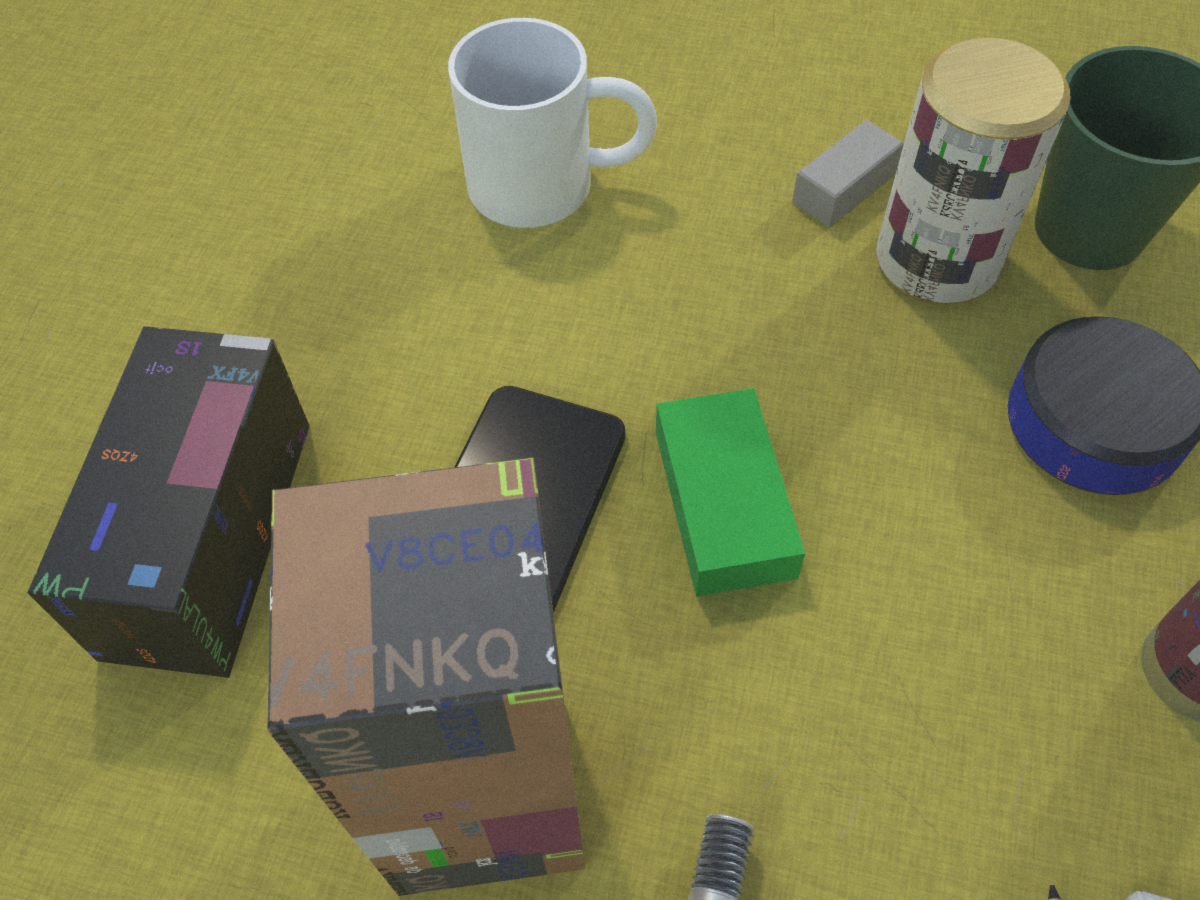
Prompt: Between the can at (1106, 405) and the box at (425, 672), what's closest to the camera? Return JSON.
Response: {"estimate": "box"}

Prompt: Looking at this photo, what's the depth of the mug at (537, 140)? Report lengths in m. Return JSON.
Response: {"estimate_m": 0.593}

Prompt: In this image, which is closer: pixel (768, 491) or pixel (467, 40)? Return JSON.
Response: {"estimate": "pixel (768, 491)"}

